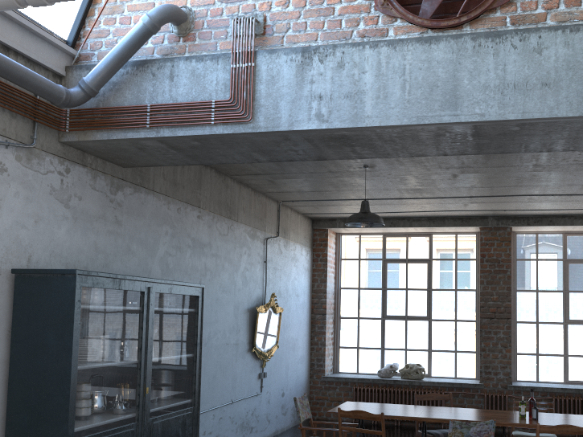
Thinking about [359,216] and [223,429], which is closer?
[359,216]

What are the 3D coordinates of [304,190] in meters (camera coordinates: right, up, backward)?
(0.20, 0.42, -10.97)

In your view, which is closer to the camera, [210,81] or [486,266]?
[210,81]

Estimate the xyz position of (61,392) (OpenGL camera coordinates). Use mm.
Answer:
(-1700, -1288, -5256)

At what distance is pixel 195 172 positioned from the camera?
885cm

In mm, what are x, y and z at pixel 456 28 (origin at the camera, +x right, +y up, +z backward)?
(1243, 1430, -5416)

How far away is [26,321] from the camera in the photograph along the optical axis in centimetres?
542

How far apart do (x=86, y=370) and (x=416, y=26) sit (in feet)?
12.0

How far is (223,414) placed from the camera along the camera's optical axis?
9.56 meters

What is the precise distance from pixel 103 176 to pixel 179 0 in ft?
5.96

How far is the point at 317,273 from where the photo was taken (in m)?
14.0

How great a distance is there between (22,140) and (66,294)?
1.32 m

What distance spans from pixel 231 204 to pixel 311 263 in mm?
4293

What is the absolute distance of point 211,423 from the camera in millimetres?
9189

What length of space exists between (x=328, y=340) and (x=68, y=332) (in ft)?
29.9

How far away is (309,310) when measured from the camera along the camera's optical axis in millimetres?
13817

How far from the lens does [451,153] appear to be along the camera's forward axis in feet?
20.3

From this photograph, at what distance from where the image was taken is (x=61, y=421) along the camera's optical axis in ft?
17.1

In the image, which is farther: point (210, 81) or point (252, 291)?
point (252, 291)

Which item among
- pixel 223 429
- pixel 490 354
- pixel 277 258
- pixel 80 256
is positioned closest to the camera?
pixel 80 256

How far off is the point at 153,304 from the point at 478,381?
8.41m

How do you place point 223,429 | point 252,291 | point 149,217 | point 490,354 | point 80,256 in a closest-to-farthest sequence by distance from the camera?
point 80,256, point 149,217, point 223,429, point 252,291, point 490,354

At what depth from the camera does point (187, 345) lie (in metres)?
7.24
